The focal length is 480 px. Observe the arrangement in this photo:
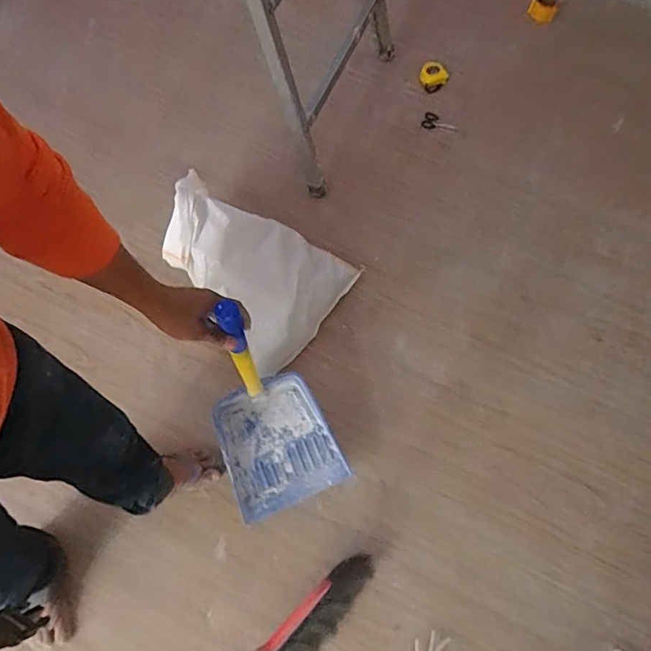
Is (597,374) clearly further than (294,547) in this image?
Yes

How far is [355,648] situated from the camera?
106.0 centimetres

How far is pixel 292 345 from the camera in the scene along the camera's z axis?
124.9 centimetres

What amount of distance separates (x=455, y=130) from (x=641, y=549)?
1228mm

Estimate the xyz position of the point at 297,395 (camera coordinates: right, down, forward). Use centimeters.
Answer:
(-6.5, 16.3, 115.1)

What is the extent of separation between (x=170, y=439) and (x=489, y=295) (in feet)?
3.030

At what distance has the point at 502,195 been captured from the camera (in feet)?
4.797

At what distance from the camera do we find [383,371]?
4.198 feet

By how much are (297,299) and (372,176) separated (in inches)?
18.61

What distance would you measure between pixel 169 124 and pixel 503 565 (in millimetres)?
1538

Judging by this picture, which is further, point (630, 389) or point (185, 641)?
point (630, 389)

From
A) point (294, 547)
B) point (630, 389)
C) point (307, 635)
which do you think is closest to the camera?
point (307, 635)

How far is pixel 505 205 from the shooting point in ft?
4.767

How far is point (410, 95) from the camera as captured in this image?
1.472m

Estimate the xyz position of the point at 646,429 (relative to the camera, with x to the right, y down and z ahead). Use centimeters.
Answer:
(79.4, 25.4, 120.3)

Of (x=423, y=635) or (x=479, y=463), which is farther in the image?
(x=479, y=463)

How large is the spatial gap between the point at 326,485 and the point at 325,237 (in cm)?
67.5

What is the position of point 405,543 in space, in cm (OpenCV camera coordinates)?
(18.4, 50.1, 112.4)

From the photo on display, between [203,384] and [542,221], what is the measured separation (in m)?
1.061

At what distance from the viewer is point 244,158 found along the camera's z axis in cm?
145.2

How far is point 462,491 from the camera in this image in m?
1.166

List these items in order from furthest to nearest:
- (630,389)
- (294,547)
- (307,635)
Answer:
(630,389) → (294,547) → (307,635)

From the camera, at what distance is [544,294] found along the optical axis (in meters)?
1.341
